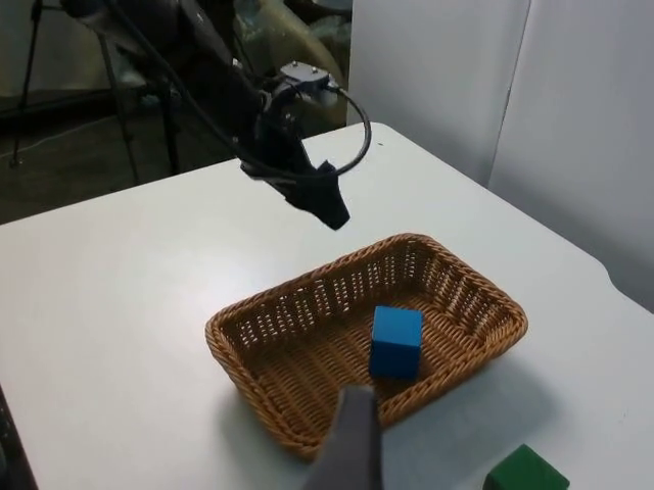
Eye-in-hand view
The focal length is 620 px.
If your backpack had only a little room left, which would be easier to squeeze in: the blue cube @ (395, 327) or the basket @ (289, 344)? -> The blue cube
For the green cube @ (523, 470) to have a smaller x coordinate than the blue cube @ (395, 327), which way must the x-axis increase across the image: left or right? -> Left
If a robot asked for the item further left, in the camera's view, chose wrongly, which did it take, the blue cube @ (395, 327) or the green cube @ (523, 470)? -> The green cube
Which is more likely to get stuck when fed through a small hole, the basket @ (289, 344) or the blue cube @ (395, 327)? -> The basket
